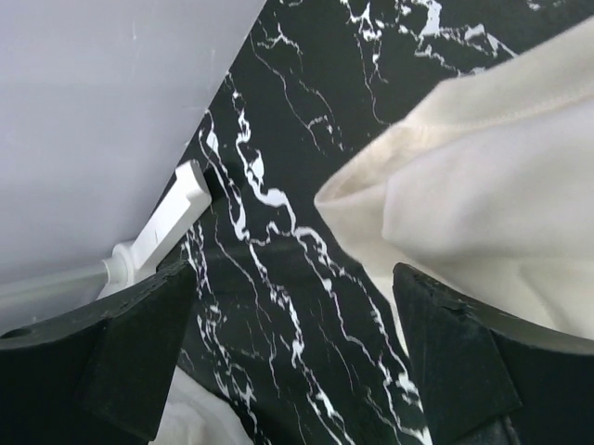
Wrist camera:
<question>which one closer to camera, the surface at <507, 384> or the surface at <274, 226>?
a. the surface at <507, 384>
b. the surface at <274, 226></question>
<answer>a.</answer>
<question>What's the depth of the surface at <552, 278> in this frame?
a. 154 millimetres
b. 108 millimetres</question>
<answer>b.</answer>
<question>How far would I have to move to get from the surface at <507, 384> to the surface at <459, 34> in a straight line?
a. 144 millimetres
b. 69 millimetres</question>
<answer>a.</answer>
